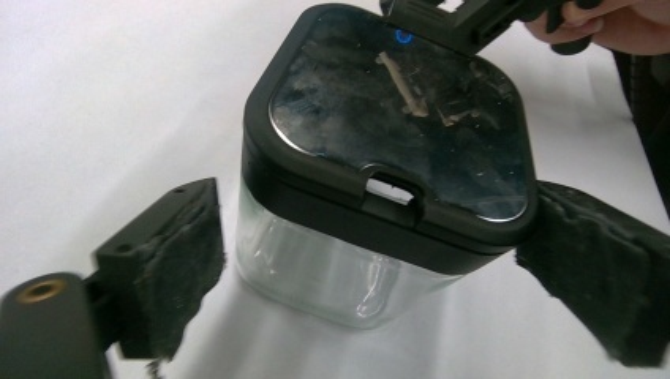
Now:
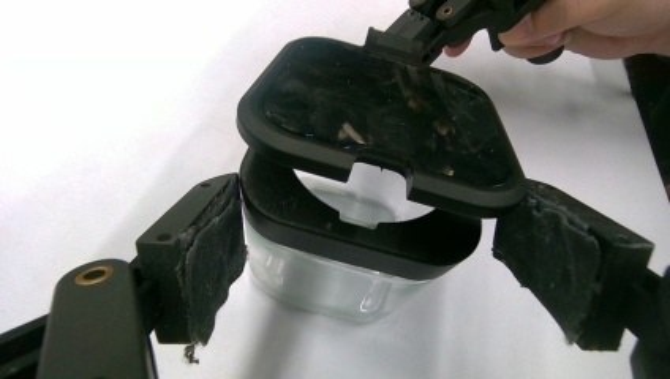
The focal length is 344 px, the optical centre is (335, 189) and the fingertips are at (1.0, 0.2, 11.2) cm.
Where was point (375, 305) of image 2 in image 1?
[374, 310]
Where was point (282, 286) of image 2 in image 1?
[271, 280]
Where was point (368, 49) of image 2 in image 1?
[394, 22]
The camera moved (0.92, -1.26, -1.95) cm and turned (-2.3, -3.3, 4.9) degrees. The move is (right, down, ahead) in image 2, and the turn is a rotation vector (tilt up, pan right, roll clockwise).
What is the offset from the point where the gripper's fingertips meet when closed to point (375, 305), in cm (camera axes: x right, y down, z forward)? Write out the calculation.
Match in image 1: (374, 310)
Lens distortion: small
Without the rotation = (374, 310) rotated by (2.3, 3.3, -4.9) degrees = (403, 291)
Disparity in x = 403 - 375 = 28 px
Pixels from centre = 403 - 335 = 68 px
Depth = (focal length * move right - pixels from centre * move ahead) / disparity = (344 * 0.92 - 68 * (-1.95)) / 28 = (316.48 - (-132.6)) / 28 = 449.08 / 28 = 16.0 cm
Right of the camera = (x - centre x) * depth / focal length = (375 - 335) * 16.0 / 344 = 1.9 cm
Down from the camera = (y - centre y) * depth / focal length = (305 - 189) * 16.0 / 344 = 5.4 cm
Offset = (right, down, depth) - fingertips = (1.9, 5.4, 16.0) - (1.0, 0.2, 11.2) = (0.9, 5.2, 4.8) cm
Between the fingers? no
